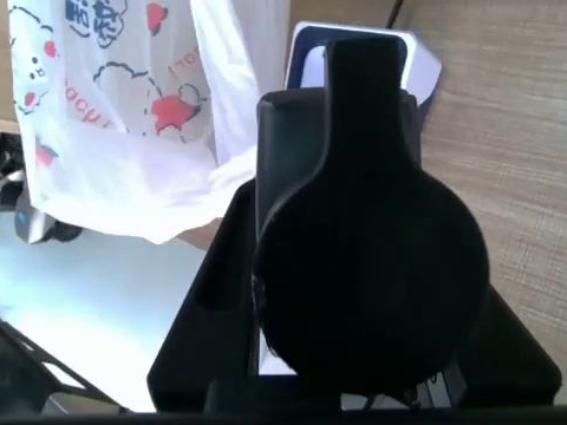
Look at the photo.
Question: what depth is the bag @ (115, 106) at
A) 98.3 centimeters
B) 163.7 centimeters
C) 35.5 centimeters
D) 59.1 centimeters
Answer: C

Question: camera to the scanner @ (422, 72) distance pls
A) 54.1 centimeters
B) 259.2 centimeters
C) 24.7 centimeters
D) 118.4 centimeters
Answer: C

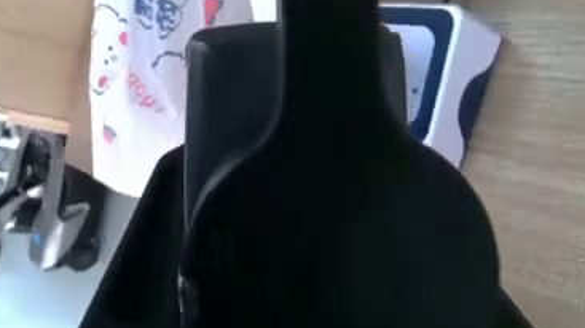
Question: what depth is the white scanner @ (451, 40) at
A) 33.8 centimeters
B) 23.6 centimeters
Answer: A

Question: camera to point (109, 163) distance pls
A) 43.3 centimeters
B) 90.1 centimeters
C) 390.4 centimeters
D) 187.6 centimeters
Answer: A

